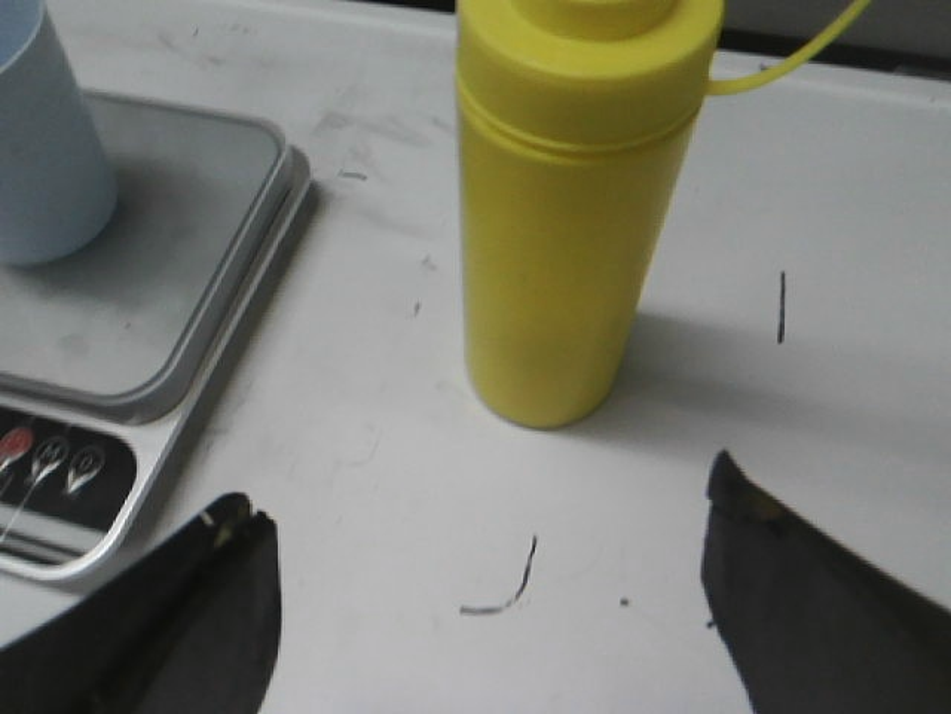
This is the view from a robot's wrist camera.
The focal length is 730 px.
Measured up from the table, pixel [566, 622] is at 0mm.
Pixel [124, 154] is 38mm above the table.
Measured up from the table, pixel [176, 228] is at 37mm.
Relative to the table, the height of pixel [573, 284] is 93mm.
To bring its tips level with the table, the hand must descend 146mm.
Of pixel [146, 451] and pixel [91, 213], pixel [91, 213] is higher.
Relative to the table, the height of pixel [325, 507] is 0mm.
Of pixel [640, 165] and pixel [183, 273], pixel [640, 165] is higher.
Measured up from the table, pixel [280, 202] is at 24mm.
